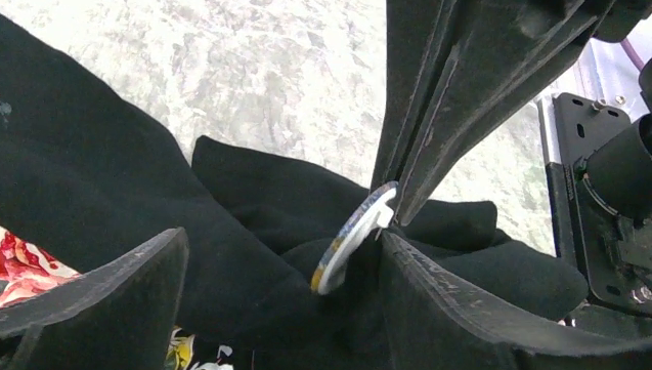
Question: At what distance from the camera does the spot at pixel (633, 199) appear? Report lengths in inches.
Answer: approximately 13.0 inches

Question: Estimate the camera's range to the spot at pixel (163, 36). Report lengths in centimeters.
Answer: approximately 35.2 centimeters

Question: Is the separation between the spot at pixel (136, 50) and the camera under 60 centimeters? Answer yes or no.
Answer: yes

